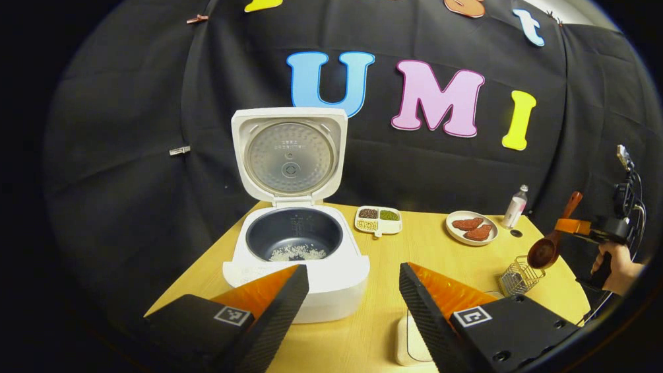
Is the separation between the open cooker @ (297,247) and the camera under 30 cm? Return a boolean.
False
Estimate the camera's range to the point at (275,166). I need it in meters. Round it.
0.44 m from the camera.
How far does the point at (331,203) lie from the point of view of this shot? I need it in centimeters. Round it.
It's 85 cm away.
